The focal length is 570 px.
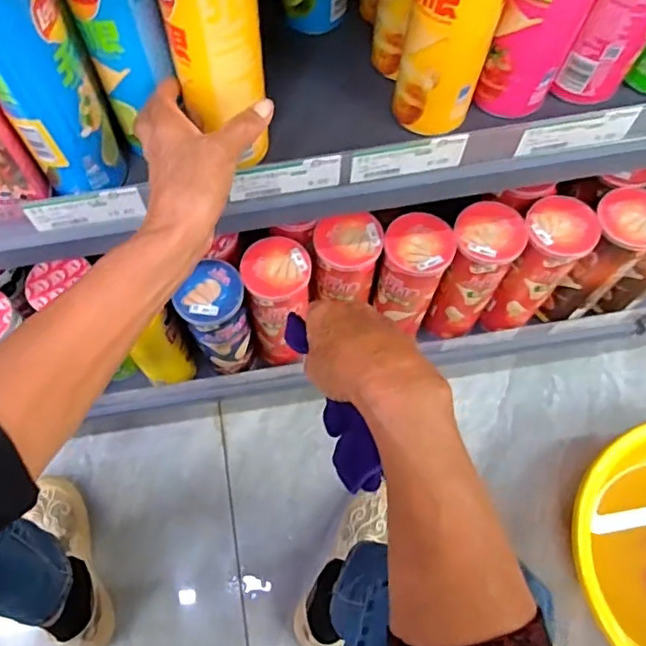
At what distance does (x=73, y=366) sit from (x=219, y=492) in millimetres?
544

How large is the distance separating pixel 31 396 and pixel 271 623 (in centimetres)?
58.2

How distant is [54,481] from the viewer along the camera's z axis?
761 mm

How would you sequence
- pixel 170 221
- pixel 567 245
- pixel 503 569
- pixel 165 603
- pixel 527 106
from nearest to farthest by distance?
pixel 503 569, pixel 170 221, pixel 527 106, pixel 567 245, pixel 165 603

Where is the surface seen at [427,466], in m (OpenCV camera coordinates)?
(0.053, 0.076, 0.302)

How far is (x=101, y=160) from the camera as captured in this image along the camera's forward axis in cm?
45.2

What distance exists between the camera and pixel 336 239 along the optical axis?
1.932 feet

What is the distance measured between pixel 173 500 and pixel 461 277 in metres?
0.51

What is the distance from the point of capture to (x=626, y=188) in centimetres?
61.9

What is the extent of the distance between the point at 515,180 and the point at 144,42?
0.34m

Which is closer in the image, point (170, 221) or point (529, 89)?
point (170, 221)

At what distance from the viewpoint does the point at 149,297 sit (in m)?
0.34

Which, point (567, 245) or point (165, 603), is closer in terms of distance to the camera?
point (567, 245)

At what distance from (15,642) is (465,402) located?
0.71 metres

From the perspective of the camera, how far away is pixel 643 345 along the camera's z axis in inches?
36.42

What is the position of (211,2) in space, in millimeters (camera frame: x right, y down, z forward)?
(-72, -202, 358)

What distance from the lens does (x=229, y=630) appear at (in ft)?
2.44

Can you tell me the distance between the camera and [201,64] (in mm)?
397

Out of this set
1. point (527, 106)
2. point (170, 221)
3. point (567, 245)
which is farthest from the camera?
point (567, 245)

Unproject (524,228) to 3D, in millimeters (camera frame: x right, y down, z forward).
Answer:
(197, -93, 590)

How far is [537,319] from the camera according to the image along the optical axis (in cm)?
74.3

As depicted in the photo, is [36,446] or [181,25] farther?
[181,25]
